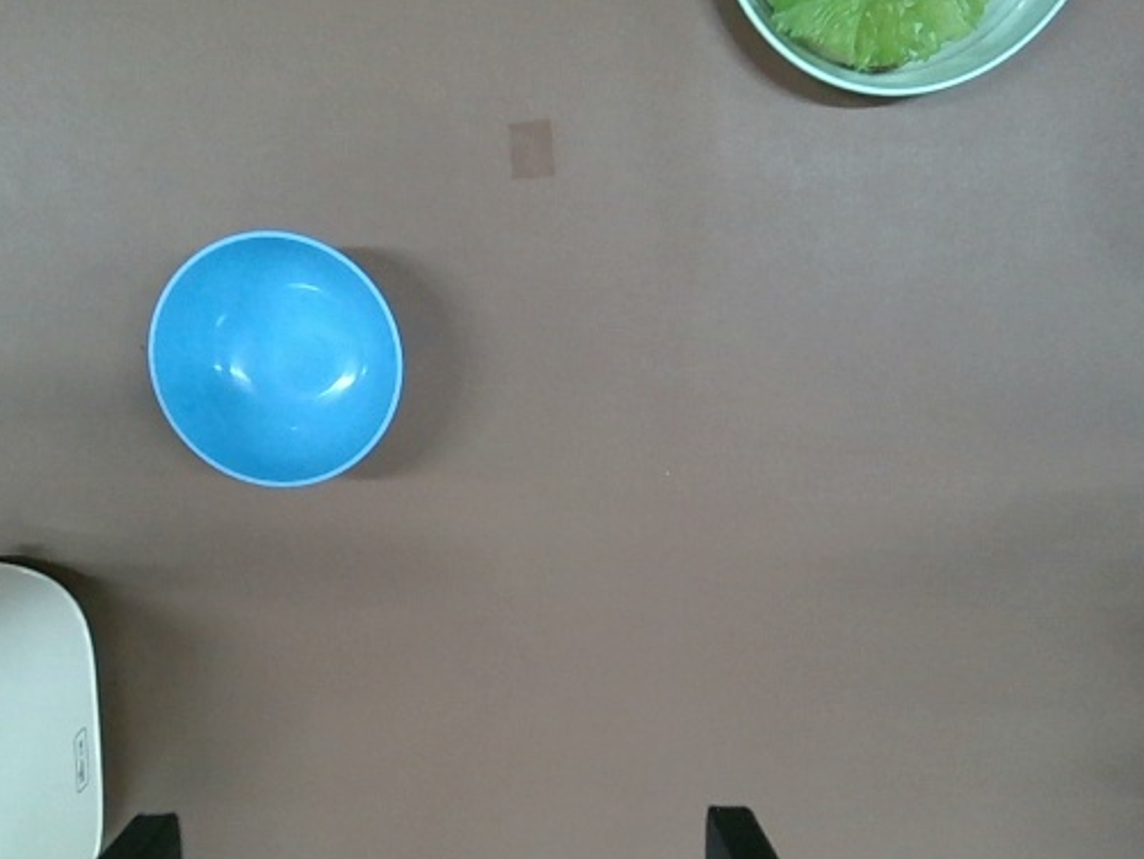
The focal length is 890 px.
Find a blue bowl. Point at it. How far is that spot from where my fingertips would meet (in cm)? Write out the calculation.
Where the fingertips would meet: pixel (449, 826), depth ≈ 16.4 cm
Blue bowl: pixel (277, 359), depth ≈ 51.8 cm
Forward = object depth − fingertip depth = 51.8 − 16.4 = 35.4 cm
Right of the fingertips ≈ -12.3 cm
Down from the fingertips ≈ -13.9 cm
Straight-line distance = √(forward² + right² + down²) = √(35.4² + (-12.3)² + (-13.9)²) = 40.0 cm
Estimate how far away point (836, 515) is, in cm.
54.2
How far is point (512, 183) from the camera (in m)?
0.500
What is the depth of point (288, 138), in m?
0.498
